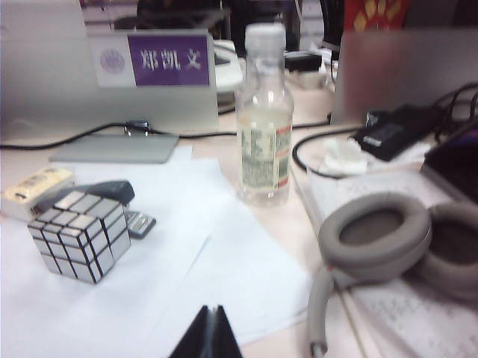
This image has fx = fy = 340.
Input: Actual length of the bottle, please.
A: 16 in
B: 8 in
Output: B
Input: Grasp planning: width of the bottle?
A: 2 in
B: 5 in
Output: A
